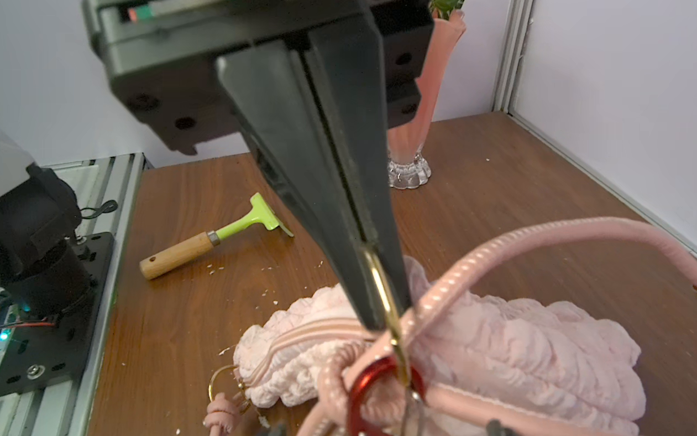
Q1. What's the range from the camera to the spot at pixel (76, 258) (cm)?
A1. About 42.4 cm from the camera.

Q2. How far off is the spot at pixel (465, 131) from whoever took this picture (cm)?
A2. Around 78.6 cm.

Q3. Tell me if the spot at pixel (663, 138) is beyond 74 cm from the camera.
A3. nope

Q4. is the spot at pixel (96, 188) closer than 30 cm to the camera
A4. nope

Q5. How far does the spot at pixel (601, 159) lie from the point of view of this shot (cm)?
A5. Depth: 60.0 cm.

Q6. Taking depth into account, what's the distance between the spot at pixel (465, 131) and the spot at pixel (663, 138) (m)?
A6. My estimate is 0.350 m.

